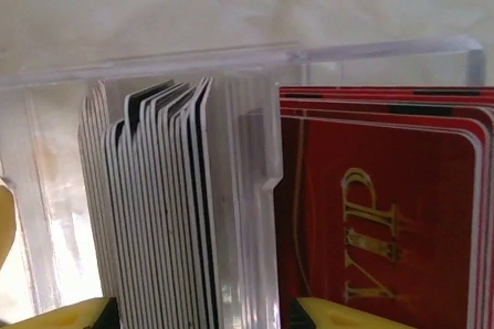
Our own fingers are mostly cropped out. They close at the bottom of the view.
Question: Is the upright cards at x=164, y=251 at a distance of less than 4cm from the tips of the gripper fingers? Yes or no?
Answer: yes

